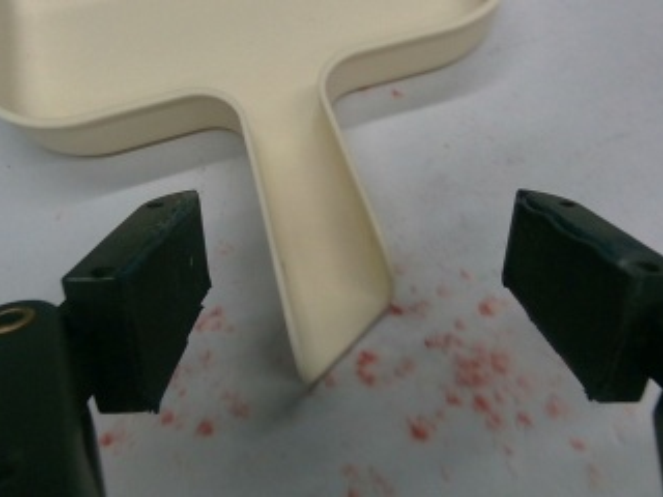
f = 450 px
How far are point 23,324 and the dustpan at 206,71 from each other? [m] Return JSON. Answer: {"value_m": 0.119}
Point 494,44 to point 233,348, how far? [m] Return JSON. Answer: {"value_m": 0.134}
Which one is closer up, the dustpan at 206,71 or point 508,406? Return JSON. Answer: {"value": "point 508,406"}
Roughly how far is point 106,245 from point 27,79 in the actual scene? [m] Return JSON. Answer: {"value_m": 0.127}
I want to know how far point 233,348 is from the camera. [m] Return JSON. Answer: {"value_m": 0.120}
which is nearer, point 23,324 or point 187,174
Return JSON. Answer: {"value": "point 23,324"}
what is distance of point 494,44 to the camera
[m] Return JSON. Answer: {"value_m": 0.156}
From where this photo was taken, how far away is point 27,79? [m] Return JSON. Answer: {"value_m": 0.161}
